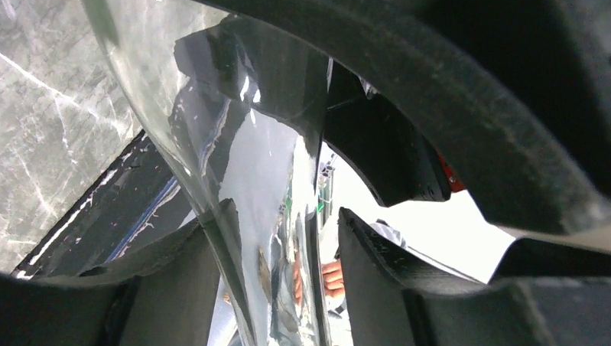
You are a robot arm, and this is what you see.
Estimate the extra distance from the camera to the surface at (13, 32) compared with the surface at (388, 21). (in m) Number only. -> 0.103
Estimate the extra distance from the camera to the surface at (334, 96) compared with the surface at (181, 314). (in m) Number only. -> 0.057
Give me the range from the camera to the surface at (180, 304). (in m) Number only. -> 0.088
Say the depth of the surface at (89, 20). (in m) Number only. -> 0.173
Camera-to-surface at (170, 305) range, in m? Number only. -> 0.081
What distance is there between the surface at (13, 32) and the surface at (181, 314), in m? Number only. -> 0.159
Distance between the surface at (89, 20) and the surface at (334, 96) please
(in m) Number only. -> 0.140
